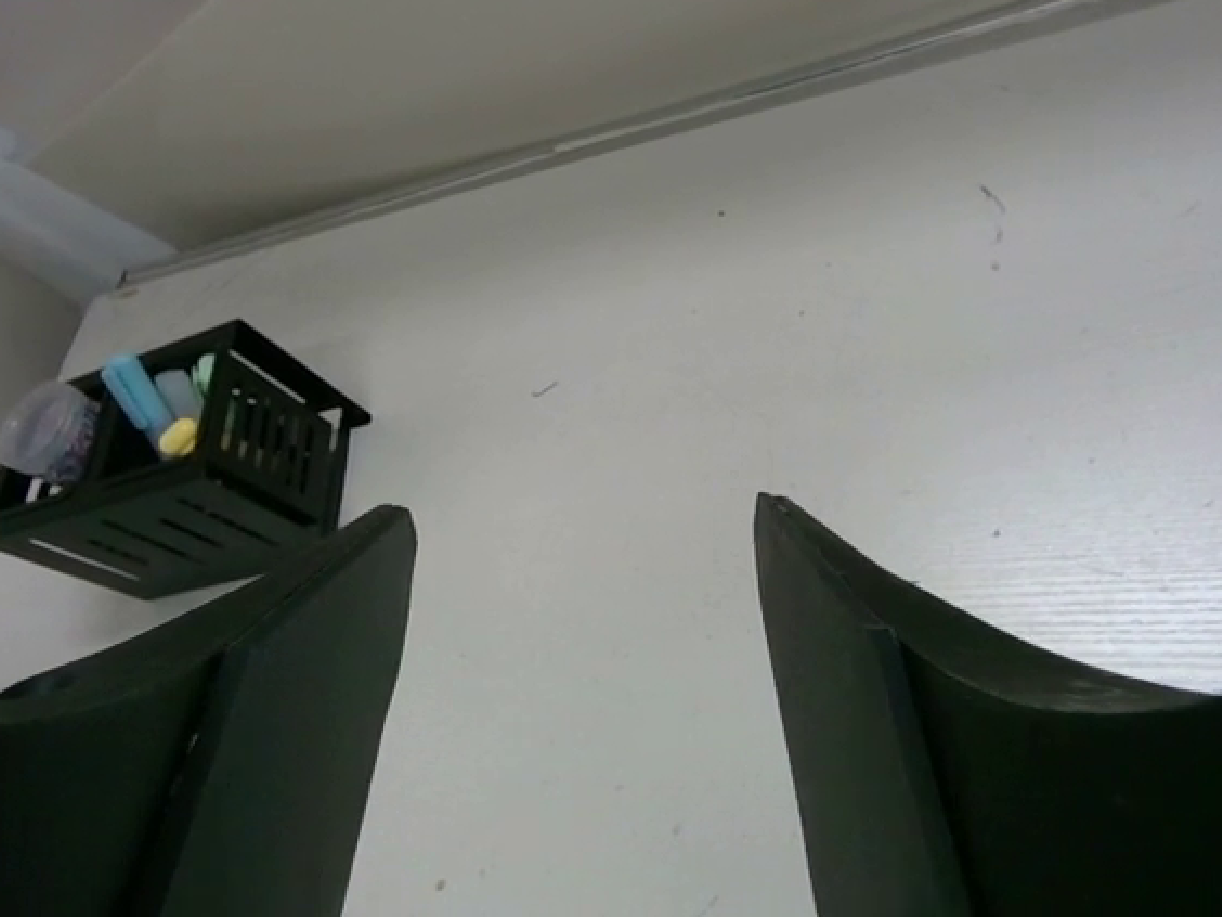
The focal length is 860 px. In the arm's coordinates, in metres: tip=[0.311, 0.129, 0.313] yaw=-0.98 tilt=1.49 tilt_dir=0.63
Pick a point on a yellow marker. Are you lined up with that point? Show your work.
Yellow marker: pixel (178, 443)
Going straight down, the gripper lands at: (886, 796)
Error right in the picture ≈ -0.322 m
Error up in the picture ≈ 0.181 m
Picture right, in the arm's axes = (cos(yaw), sin(yaw)) = (cos(-0.98), sin(-0.98)) = (0.557, -0.830)
Picture up, in the arm's axes = (-sin(yaw), cos(yaw)) = (0.830, 0.557)
Move = error right × picture right + error up × picture up = -0.322 × (0.557, -0.830) + 0.181 × (0.830, 0.557) = (-0.029, 0.368) m
Goal = tip + move = (0.311, 0.129) + (-0.029, 0.368) = (0.282, 0.497) m
Length of the move = √((-0.029)² + 0.368²) = 0.369 m
Lined up (within 0.02 m)? 0.369 ≥ 0.02, so no
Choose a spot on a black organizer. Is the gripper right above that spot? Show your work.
Black organizer: pixel (148, 525)
Going straight down, the gripper lands at: (886, 796)
Error right in the picture ≈ -0.380 m
Error up in the picture ≈ 0.160 m
Picture right, in the arm's axes = (cos(yaw), sin(yaw)) = (cos(-0.98), sin(-0.98)) = (0.557, -0.830)
Picture up, in the arm's axes = (-sin(yaw), cos(yaw)) = (0.830, 0.557)
Move = error right × picture right + error up × picture up = -0.380 × (0.557, -0.830) + 0.160 × (0.830, 0.557) = (-0.079, 0.405) m
Goal = tip + move = (0.311, 0.129) + (-0.079, 0.405) = (0.232, 0.534) m
Length of the move = √((-0.079)² + 0.405²) = 0.413 m
Lined up (within 0.02 m)? 0.413 ≥ 0.02, so no
